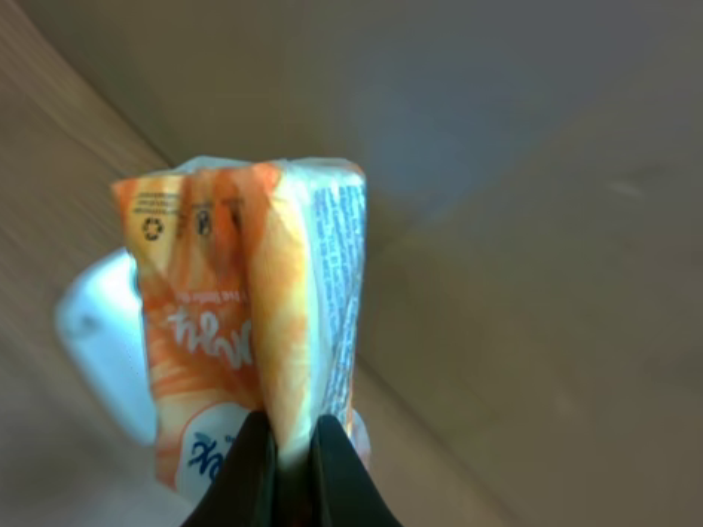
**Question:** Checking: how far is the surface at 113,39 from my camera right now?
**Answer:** 33.5 cm.

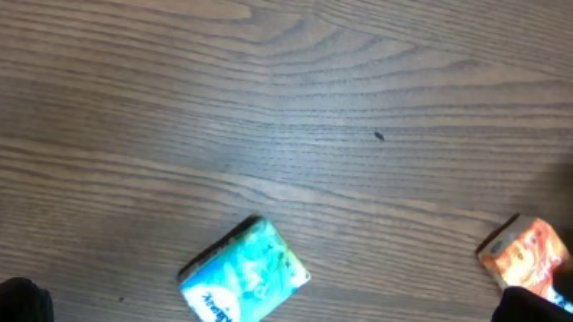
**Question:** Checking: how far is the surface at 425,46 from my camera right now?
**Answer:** 36.7 cm.

